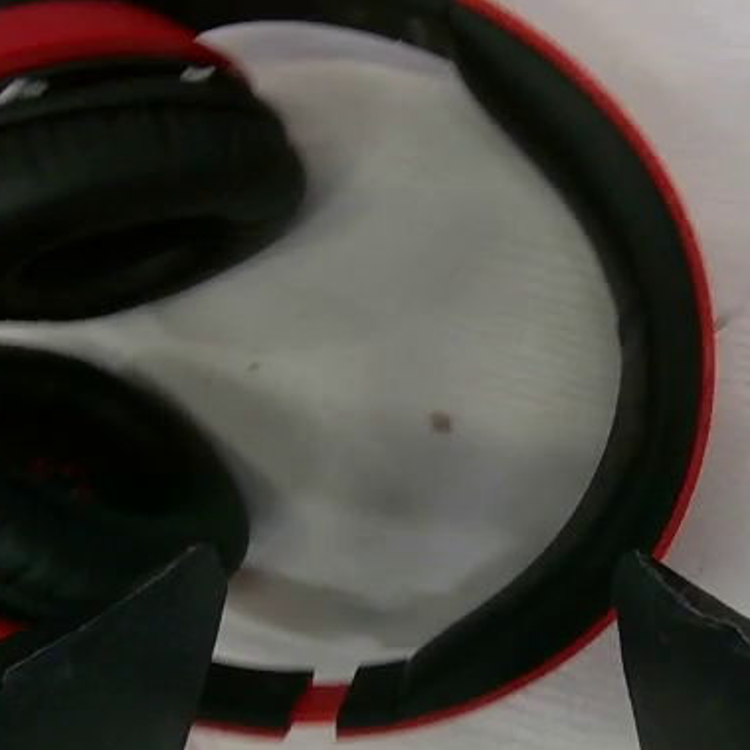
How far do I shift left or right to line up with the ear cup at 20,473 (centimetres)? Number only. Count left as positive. 8.5
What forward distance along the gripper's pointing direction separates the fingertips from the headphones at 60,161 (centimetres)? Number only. 4.5
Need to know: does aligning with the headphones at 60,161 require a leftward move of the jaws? yes
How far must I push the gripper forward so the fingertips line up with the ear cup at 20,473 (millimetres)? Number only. 23
